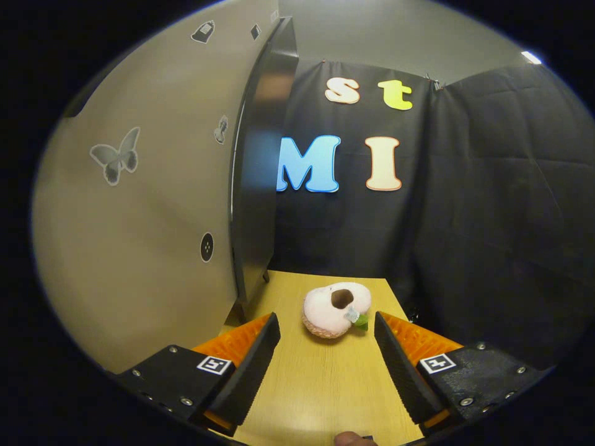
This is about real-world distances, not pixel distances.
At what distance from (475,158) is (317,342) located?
0.941m

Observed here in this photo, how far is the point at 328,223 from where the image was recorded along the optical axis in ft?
2.729

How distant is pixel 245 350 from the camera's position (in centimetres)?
8.7

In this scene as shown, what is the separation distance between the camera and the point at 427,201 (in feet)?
2.495

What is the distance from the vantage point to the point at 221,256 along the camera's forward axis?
0.302m

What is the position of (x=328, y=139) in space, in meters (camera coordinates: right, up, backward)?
(0.129, 0.434, -0.832)

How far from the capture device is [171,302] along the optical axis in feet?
0.543

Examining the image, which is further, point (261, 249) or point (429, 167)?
point (429, 167)

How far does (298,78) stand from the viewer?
83.9 cm

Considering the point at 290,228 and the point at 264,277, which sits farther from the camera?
the point at 290,228

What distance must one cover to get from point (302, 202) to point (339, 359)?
26.42 inches

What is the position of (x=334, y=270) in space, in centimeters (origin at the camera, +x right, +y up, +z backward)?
(15.9, -23.7, -84.1)

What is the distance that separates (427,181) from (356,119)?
0.489m

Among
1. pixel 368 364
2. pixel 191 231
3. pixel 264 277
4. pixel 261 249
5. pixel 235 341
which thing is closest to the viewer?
pixel 235 341

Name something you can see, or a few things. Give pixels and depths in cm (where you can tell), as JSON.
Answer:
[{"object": "pink plush toy", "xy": [334, 316], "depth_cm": 39.4}, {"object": "butterfly sticker", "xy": [114, 155]}]

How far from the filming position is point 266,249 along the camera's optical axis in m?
0.559

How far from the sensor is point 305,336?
1.330 ft

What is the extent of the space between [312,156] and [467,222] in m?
0.729
